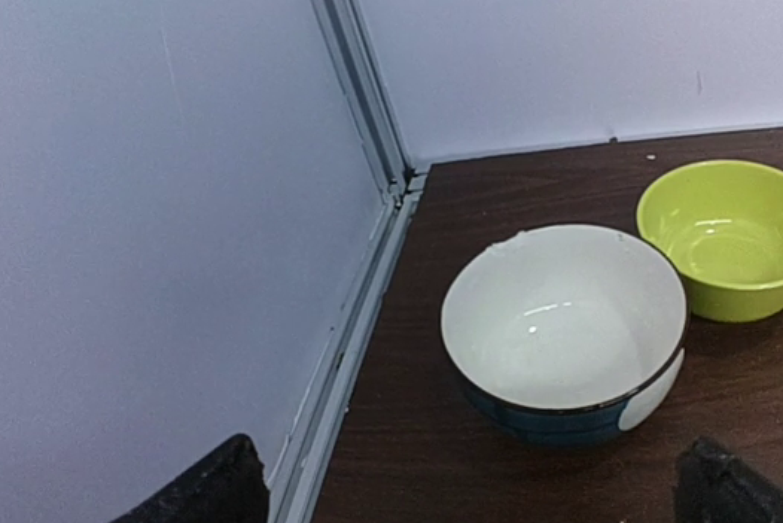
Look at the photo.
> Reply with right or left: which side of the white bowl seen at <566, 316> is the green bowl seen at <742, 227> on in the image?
Right.
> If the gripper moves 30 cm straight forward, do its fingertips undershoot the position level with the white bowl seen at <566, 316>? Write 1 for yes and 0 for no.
0
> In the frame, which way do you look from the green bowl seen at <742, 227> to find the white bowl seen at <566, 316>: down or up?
Down.
